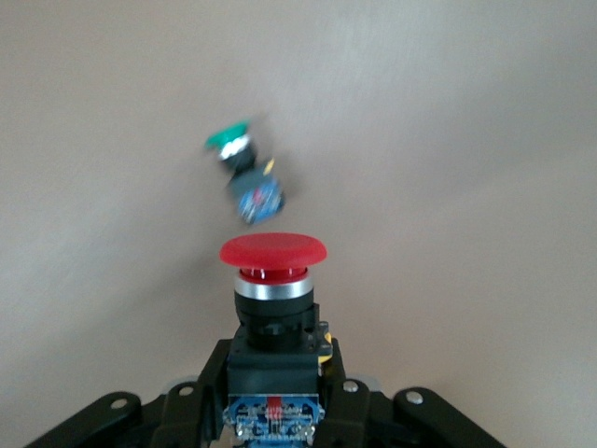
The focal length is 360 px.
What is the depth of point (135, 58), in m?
0.29
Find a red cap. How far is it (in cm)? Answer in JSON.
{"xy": [270, 259], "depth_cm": 13.2}
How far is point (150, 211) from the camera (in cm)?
32.3
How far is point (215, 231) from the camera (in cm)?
32.9
